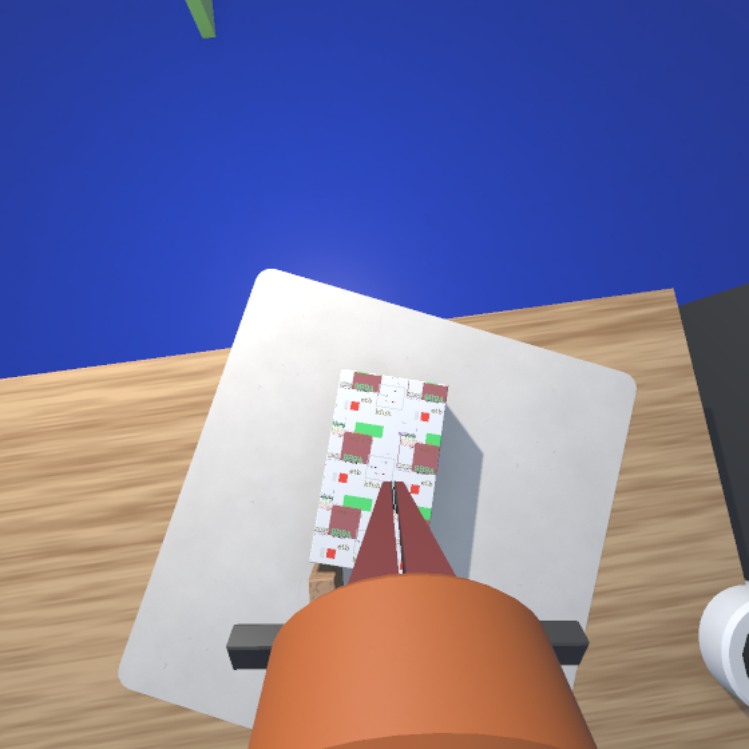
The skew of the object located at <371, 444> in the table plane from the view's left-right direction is 81°.
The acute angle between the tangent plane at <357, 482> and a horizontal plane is 0°.
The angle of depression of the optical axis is 84°.
